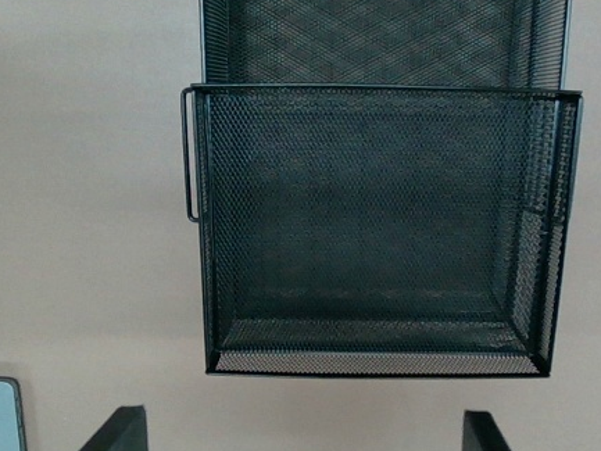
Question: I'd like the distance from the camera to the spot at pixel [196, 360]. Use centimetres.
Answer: ~55.1 cm

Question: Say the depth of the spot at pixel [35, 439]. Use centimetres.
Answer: ~58.3 cm

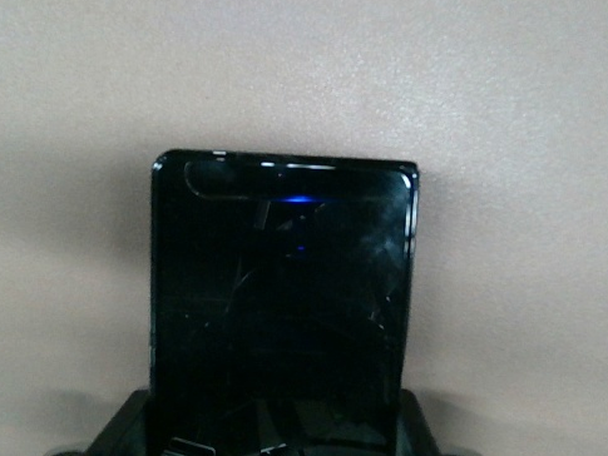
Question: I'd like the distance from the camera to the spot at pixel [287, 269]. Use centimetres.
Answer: ~12.6 cm

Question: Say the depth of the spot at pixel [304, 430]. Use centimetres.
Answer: ~12.9 cm

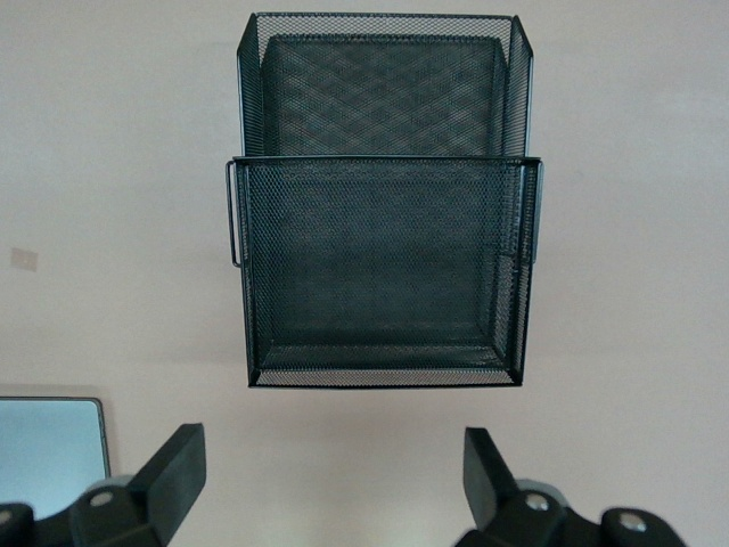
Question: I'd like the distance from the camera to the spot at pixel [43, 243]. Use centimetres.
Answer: ~51.2 cm

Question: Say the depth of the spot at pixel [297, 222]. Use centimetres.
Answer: ~50.9 cm

